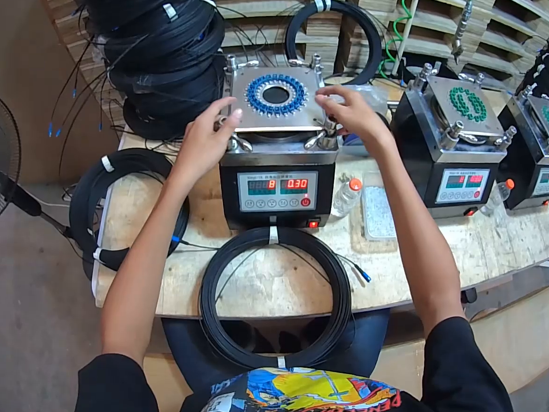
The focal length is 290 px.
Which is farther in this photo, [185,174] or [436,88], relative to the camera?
[436,88]

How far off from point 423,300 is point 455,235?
0.428m

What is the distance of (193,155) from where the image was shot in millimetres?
390

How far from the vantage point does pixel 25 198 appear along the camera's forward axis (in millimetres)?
863

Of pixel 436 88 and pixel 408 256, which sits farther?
pixel 436 88

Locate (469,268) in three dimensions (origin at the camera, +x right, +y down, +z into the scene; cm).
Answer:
(52.1, 18.0, 63.5)

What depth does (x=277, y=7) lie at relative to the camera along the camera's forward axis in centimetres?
78.4

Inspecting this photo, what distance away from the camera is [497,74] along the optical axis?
100.9 cm

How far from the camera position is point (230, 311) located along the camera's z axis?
60.2 cm

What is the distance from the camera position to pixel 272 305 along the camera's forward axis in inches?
23.97

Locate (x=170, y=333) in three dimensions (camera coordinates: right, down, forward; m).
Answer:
(-0.252, 0.321, 0.632)

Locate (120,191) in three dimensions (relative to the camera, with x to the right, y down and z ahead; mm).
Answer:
(-423, -34, 715)

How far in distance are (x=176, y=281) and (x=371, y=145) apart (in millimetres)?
498

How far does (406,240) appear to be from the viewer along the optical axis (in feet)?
1.244

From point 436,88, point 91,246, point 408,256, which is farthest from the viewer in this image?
point 91,246

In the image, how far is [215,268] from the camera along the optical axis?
59.2 centimetres

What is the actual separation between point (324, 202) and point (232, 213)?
19.1cm

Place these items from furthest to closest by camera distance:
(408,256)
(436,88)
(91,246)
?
(91,246), (436,88), (408,256)

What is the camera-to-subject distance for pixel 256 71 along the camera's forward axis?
0.546 meters

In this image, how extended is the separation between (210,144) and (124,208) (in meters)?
0.424

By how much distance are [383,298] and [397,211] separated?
31.5cm

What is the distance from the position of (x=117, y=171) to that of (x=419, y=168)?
0.759 m
